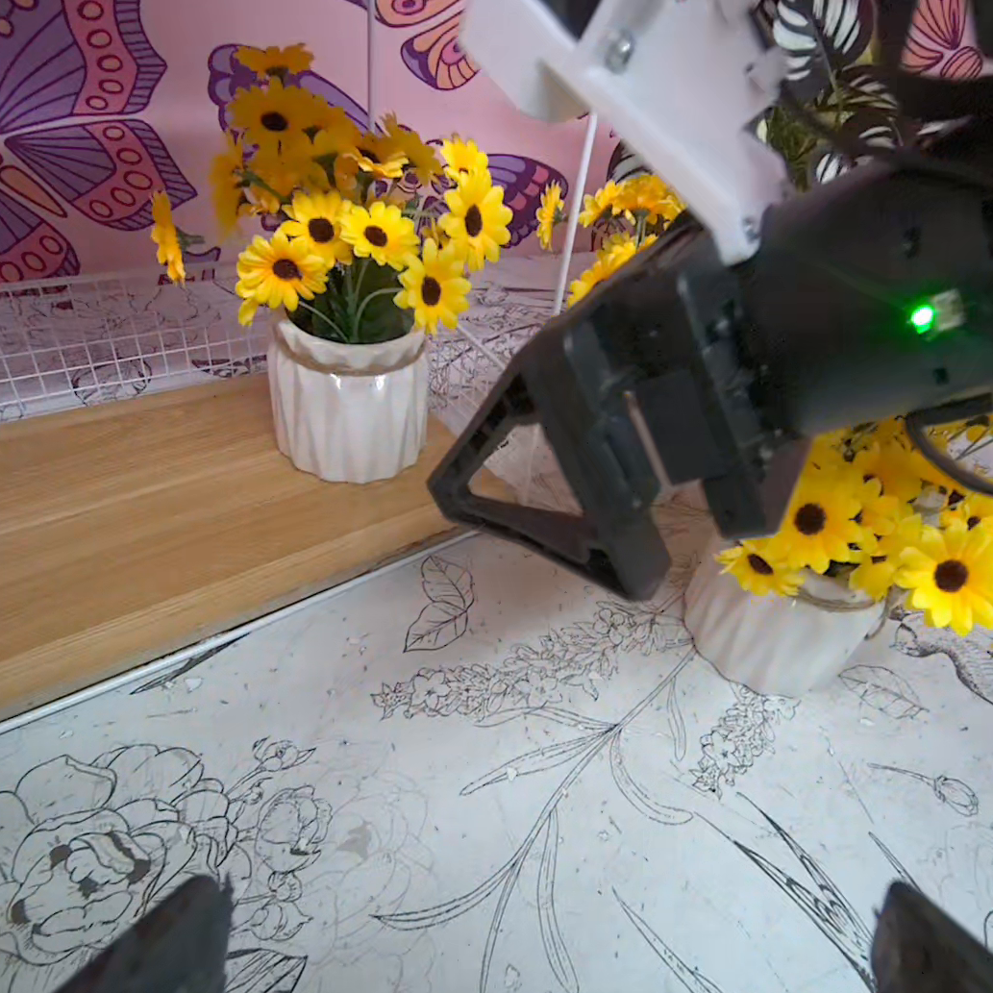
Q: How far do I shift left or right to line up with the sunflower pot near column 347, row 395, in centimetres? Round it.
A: 11 cm left
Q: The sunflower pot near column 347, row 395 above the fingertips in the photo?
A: yes
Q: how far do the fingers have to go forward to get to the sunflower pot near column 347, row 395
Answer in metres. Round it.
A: 0.28 m
